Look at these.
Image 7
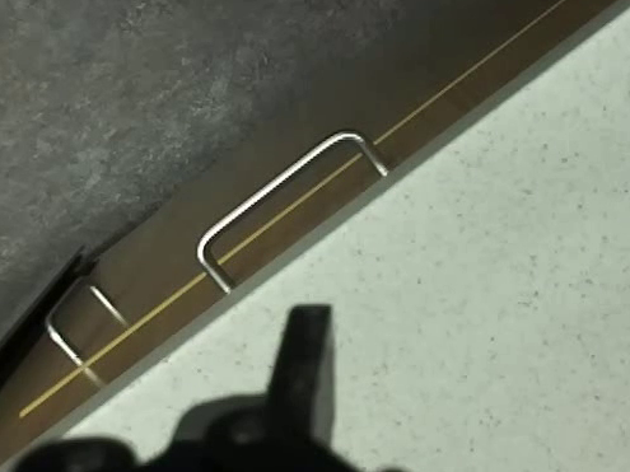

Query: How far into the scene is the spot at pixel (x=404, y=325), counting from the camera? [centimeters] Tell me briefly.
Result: The spot at pixel (x=404, y=325) sits 38.5 centimeters from the camera.
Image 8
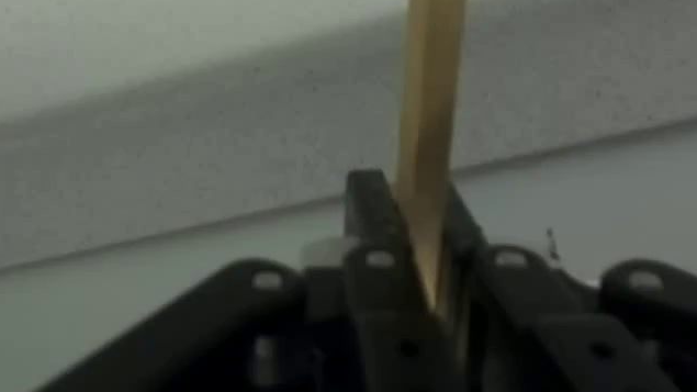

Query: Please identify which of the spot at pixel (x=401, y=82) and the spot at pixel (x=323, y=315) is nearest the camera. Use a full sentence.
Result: Out of the spot at pixel (x=401, y=82) and the spot at pixel (x=323, y=315), closest to the camera is the spot at pixel (x=323, y=315).
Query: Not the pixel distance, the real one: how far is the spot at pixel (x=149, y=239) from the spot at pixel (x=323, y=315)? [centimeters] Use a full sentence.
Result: In the real scene, the spot at pixel (x=149, y=239) and the spot at pixel (x=323, y=315) are separated by 44.3 centimeters, point to point.
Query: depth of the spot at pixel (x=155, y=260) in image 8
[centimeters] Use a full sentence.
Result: The spot at pixel (x=155, y=260) in image 8 is at a depth of 54.2 centimeters.
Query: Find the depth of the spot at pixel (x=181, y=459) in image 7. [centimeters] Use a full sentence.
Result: The spot at pixel (x=181, y=459) in image 7 lies at roughly 11.9 centimeters from the camera.
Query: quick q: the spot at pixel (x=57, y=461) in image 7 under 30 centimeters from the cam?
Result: Yes
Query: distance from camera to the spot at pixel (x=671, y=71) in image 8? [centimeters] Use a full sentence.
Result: From the lens, the spot at pixel (x=671, y=71) in image 8 is about 49.0 centimeters away.
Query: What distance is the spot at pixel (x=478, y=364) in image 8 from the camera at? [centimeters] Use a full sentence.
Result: The photo places the spot at pixel (x=478, y=364) in image 8 at a depth of 13.6 centimeters.
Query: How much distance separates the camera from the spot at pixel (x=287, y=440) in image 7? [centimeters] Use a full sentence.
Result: The range from the camera to the spot at pixel (x=287, y=440) in image 7 is 11.5 centimeters.
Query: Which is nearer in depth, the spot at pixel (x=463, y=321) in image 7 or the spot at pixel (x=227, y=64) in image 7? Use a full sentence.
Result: In the depth comparison of the spot at pixel (x=463, y=321) in image 7 and the spot at pixel (x=227, y=64) in image 7, the closer one is the spot at pixel (x=463, y=321) in image 7.
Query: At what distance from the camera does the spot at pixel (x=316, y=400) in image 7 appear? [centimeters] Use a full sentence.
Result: The camera sees the spot at pixel (x=316, y=400) in image 7 at a depth of 12.9 centimeters.
